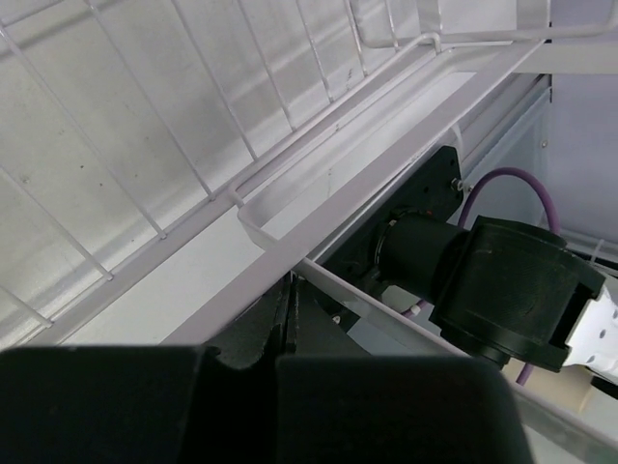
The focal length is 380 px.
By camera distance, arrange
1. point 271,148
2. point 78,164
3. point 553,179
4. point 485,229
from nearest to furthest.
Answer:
1. point 78,164
2. point 271,148
3. point 485,229
4. point 553,179

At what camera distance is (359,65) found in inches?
9.95

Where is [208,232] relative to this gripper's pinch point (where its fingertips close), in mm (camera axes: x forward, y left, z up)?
(73, 53, 19)

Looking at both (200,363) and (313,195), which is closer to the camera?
(200,363)

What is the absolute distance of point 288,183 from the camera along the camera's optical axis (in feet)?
0.615

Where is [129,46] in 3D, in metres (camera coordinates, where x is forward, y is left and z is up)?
(0.167, 0.080, 0.084)

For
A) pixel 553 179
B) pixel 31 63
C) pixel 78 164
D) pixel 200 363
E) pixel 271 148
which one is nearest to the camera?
pixel 200 363

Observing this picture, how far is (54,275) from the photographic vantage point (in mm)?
178

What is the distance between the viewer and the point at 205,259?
0.227m

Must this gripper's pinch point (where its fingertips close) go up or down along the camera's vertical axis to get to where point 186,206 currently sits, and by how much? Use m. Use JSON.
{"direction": "up", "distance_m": 0.033}

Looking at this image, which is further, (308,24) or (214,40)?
(308,24)

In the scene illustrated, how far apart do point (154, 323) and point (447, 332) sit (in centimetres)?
18.3

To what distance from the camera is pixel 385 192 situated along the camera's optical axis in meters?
0.307

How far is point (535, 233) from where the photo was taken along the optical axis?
22.5cm

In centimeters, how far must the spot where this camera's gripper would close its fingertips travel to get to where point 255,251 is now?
10.3

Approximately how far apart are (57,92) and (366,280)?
23.7cm

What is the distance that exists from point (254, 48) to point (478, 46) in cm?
12.6

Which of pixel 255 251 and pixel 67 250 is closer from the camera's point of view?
pixel 67 250

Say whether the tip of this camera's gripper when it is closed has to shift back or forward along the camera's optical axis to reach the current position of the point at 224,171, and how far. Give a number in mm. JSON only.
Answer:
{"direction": "forward", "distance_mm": 67}

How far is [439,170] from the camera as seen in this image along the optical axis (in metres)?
0.329

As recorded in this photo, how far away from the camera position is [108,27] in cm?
16.0

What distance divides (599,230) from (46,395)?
642mm

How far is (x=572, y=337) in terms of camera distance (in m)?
0.228

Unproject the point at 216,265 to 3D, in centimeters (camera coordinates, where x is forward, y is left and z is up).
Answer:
(23.3, 5.6, -1.9)

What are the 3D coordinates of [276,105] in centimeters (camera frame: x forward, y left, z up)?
(22.4, 1.8, 7.6)

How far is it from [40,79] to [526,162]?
1.600 feet

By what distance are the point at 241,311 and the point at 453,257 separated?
18.9 centimetres
